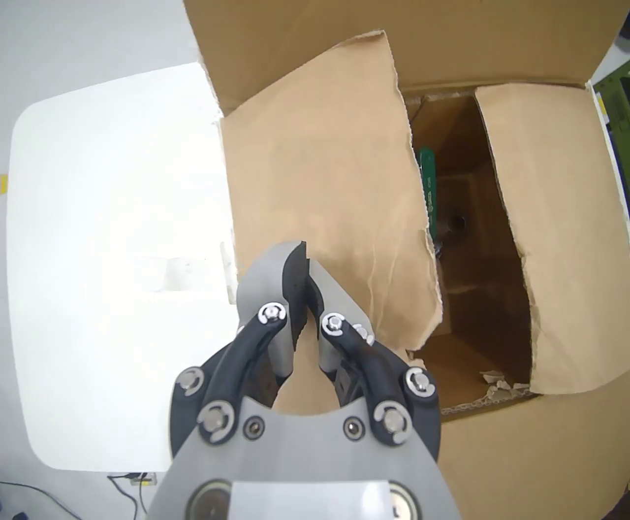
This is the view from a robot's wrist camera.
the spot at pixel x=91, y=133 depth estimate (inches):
13
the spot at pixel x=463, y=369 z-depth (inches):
8
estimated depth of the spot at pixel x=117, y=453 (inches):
12
